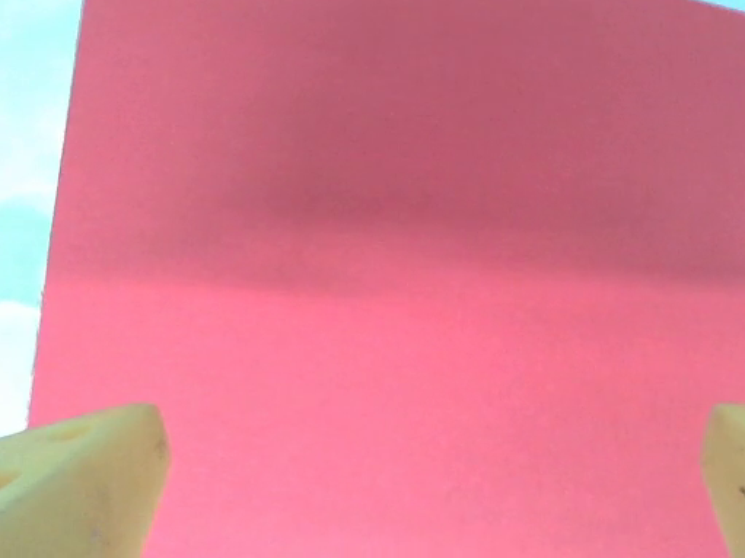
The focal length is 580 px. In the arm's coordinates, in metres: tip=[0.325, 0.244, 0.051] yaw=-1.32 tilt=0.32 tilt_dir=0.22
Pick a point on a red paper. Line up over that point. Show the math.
Red paper: at (436, 222)
Going straight down, the gripper lands at: (432, 341)
Error right in the image ≈ 0.001 m
Error up in the image ≈ 0.029 m
Image right, in the arm's axes = (cos(yaw), sin(yaw)) = (cos(-1.32), sin(-1.32)) = (0.248, -0.969)
Image up, in the arm's axes = (-sin(yaw), cos(yaw)) = (0.969, 0.248)
Move = error right · image right + error up · image up = 0.001 · (0.248, -0.969) + 0.029 · (0.969, 0.248) = (0.028, 0.006) m
Goal = tip + move = (0.325, 0.244) + (0.028, 0.006) = (0.353, 0.250) m
Distance to move = √(0.028² + 0.006²) = 0.029 m
Lined up to begin with (within 0.02 m)? 0.029 ≥ 0.02, so no
